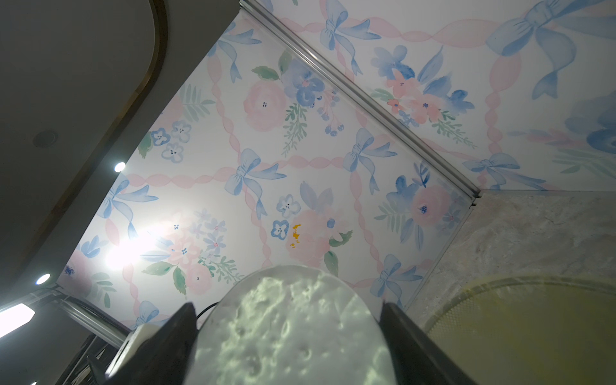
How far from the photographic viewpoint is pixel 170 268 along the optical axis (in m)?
0.651

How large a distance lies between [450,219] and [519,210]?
0.681 ft

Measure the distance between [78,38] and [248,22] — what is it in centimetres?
127.0

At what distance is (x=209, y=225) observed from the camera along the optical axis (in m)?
0.650

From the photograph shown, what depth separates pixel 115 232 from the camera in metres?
0.629

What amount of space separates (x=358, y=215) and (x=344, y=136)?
24.8 centimetres

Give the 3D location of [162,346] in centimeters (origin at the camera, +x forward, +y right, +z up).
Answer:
(7.0, -4.3, -4.7)

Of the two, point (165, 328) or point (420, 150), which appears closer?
point (165, 328)

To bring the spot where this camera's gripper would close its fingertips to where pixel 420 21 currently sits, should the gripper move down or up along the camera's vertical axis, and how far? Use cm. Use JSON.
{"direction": "up", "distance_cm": 35.7}

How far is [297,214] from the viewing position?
0.689 metres

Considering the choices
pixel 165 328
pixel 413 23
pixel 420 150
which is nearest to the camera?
pixel 165 328

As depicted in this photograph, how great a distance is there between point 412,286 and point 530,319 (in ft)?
1.907

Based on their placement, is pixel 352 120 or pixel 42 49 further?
pixel 42 49

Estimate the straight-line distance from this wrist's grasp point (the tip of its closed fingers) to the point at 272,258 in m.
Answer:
0.606

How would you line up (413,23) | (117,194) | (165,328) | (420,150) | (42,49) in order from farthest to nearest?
(42,49)
(420,150)
(117,194)
(413,23)
(165,328)

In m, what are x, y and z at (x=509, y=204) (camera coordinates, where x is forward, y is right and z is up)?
(0.590, 0.589, -0.030)

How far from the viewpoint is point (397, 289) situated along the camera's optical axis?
742mm

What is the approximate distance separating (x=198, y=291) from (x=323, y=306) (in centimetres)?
69.6

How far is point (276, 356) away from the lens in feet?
0.250

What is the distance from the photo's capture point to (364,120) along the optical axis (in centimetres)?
72.0

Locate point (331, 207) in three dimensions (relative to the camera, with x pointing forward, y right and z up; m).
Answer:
(0.707, 0.120, -0.046)

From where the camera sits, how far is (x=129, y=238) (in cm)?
63.4

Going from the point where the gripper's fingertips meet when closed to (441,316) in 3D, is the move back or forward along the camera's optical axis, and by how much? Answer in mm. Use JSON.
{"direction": "forward", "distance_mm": 180}

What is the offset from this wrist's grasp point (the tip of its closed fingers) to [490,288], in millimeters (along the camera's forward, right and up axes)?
(150, 223, -51)

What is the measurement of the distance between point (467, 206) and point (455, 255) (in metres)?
0.215

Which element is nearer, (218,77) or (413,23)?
(413,23)

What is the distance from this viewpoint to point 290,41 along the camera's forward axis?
0.656 meters
